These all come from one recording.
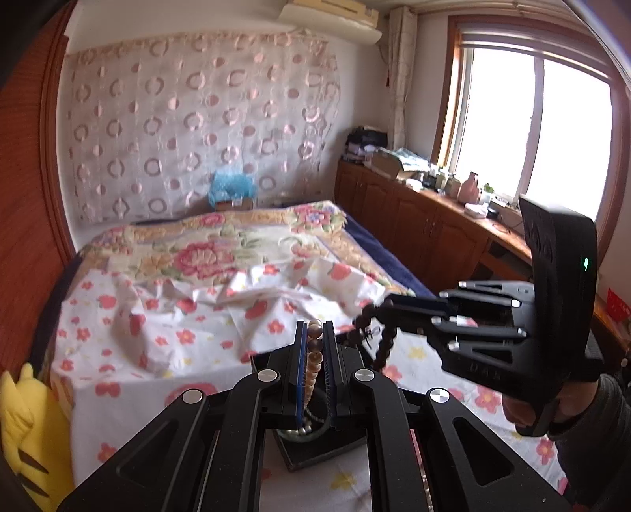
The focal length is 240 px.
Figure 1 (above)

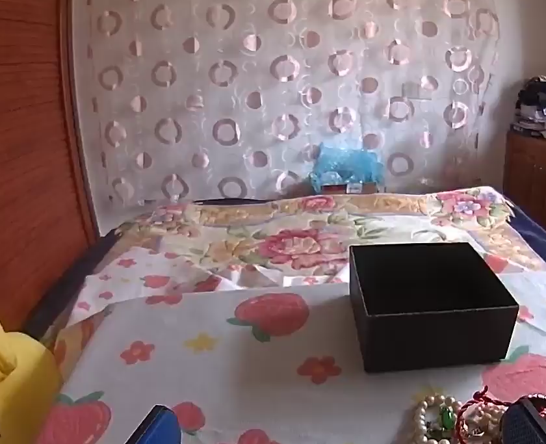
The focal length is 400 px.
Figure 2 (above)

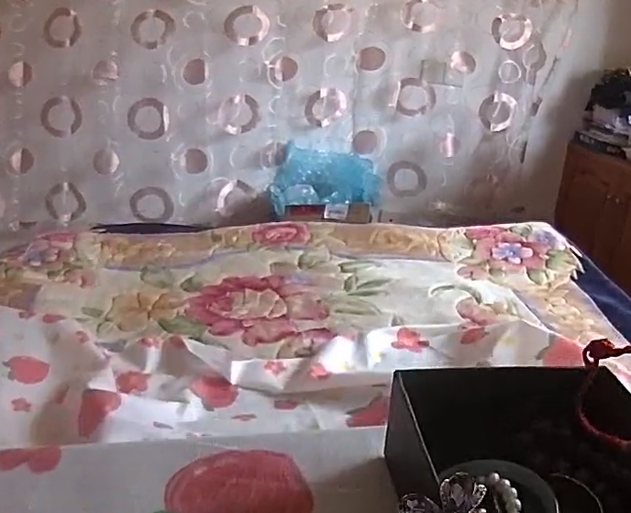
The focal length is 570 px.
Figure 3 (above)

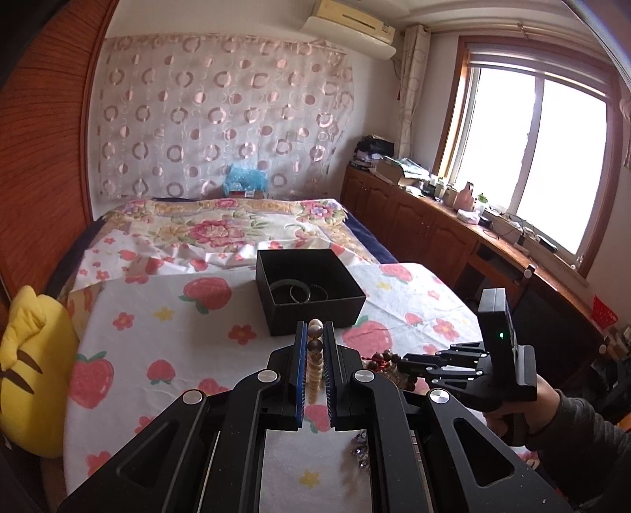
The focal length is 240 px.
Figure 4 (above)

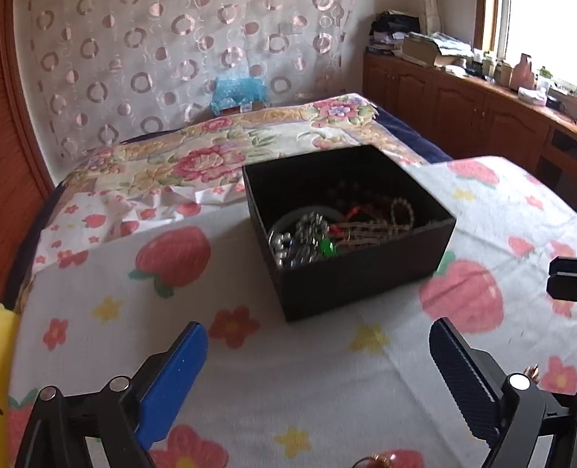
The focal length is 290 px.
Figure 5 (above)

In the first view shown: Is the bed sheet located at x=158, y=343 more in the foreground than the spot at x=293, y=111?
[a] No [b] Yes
b
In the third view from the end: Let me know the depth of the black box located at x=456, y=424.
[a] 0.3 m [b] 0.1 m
a
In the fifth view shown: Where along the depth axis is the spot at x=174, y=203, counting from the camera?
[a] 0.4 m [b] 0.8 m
b
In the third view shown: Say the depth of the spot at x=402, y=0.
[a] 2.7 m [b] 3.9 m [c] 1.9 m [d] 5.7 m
c
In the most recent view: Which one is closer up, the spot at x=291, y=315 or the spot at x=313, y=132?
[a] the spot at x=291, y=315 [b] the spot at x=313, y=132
a
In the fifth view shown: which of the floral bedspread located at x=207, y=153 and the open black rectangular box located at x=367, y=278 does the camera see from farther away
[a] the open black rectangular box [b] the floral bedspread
b
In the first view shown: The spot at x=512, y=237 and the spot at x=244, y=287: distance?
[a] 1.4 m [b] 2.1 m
a
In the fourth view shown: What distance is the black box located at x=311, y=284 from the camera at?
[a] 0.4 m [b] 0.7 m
a
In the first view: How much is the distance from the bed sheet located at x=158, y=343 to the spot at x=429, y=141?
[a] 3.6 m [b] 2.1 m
b
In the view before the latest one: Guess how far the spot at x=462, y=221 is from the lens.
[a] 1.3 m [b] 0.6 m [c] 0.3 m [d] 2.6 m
a
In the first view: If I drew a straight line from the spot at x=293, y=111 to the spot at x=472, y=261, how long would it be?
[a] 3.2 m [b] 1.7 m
b
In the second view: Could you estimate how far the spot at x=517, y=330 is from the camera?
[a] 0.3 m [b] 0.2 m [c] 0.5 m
a
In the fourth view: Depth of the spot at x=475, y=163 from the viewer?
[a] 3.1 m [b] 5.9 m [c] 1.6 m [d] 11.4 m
c
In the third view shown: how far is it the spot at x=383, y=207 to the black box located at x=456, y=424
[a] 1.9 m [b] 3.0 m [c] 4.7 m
a
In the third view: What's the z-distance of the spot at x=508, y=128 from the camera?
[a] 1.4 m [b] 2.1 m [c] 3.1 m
b
